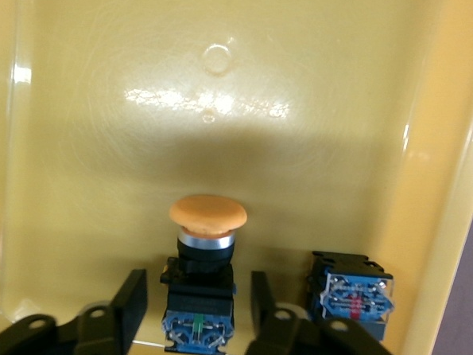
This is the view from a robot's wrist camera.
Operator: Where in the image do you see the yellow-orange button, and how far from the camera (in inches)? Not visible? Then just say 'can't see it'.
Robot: (208, 211), 6 inches
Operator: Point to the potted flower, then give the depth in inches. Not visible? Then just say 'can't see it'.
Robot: can't see it
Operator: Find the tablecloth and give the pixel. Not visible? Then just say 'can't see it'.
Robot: can't see it
